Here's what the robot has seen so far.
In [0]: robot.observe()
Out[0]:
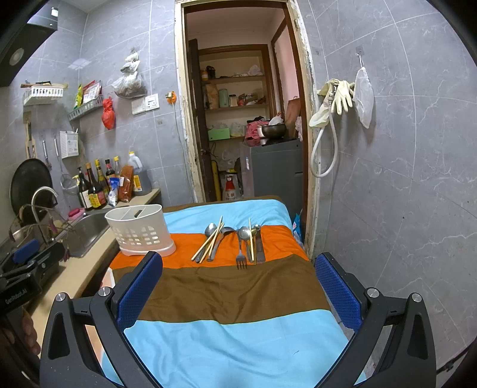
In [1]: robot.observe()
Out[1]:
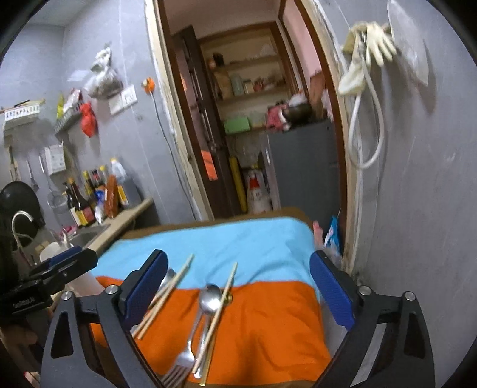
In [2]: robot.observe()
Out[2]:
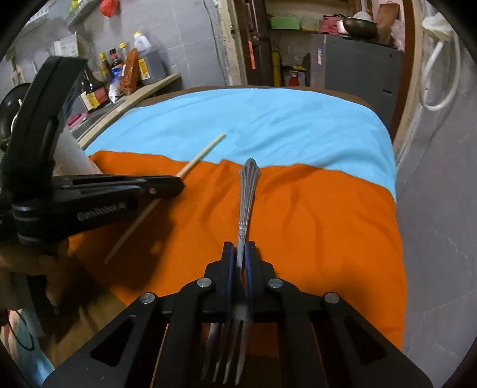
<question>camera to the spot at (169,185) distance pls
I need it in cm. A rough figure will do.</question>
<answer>16 cm</answer>
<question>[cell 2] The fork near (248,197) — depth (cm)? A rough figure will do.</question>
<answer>15 cm</answer>
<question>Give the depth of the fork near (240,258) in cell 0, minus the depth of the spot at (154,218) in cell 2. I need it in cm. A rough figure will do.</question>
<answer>27 cm</answer>
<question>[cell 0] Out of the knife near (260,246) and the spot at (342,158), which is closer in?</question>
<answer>The knife near (260,246)</answer>
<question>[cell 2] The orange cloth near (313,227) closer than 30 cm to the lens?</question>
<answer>Yes</answer>
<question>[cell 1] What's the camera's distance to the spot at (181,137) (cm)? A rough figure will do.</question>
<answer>72 cm</answer>
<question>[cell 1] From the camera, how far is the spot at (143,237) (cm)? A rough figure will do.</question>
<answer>43 cm</answer>
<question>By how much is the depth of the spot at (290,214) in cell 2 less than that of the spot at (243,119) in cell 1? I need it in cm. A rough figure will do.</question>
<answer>160 cm</answer>
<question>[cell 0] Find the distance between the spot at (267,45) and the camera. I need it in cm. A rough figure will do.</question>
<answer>166 cm</answer>
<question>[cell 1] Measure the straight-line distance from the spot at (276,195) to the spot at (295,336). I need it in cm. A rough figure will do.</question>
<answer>113 cm</answer>
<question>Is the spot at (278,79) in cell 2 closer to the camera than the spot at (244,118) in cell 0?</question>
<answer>Yes</answer>
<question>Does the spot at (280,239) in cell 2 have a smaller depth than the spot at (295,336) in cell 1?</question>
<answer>Yes</answer>
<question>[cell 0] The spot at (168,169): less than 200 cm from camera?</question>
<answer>Yes</answer>
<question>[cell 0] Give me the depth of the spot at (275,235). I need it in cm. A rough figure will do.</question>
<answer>51 cm</answer>
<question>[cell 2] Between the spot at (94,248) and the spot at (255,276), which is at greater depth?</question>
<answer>The spot at (94,248)</answer>
